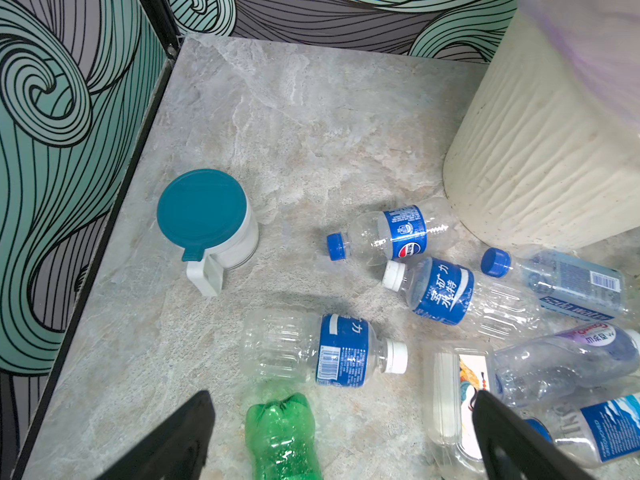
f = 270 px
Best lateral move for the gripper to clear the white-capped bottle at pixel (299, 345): right.
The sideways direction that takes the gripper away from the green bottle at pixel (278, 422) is right.
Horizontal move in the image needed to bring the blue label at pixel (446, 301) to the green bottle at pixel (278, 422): left.
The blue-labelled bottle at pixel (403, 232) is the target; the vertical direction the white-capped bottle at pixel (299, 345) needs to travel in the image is up.
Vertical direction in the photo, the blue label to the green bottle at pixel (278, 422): down.
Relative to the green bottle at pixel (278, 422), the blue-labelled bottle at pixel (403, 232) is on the right in the image.
